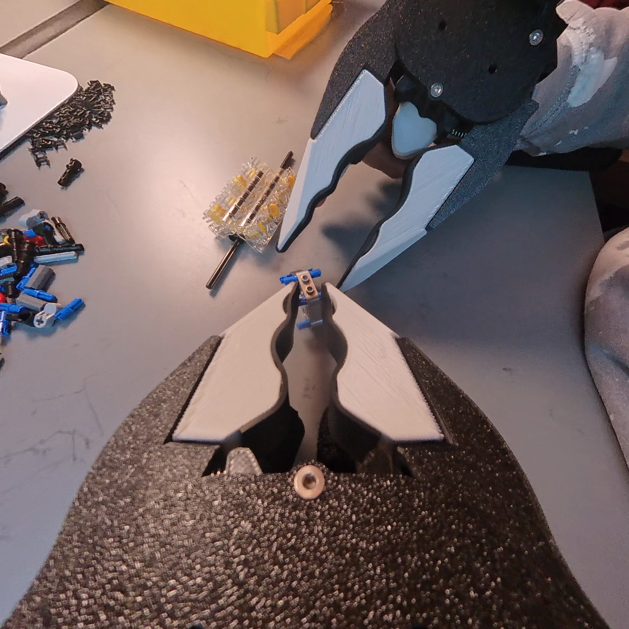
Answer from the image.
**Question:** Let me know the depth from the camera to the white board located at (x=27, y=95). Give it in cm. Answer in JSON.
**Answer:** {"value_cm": 23.7}

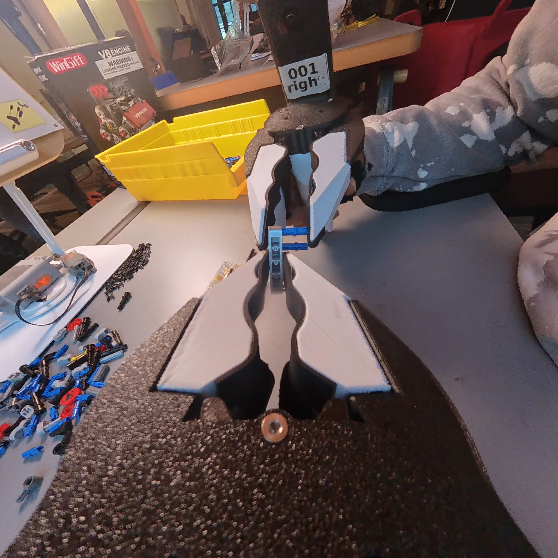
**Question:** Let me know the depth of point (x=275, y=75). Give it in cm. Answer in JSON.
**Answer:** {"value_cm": 52.3}

